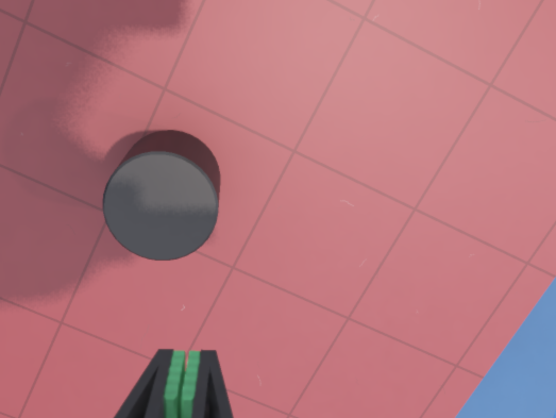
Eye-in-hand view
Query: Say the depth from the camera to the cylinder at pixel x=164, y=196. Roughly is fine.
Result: approximately 19 cm
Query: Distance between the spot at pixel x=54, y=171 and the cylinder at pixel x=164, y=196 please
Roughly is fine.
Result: approximately 6 cm
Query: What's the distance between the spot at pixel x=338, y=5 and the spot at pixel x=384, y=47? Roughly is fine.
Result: approximately 2 cm
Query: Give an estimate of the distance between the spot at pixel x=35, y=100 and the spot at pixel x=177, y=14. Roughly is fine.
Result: approximately 6 cm
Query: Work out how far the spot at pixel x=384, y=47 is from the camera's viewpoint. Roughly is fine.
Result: approximately 21 cm
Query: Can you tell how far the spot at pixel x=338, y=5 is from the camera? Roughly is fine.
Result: approximately 21 cm
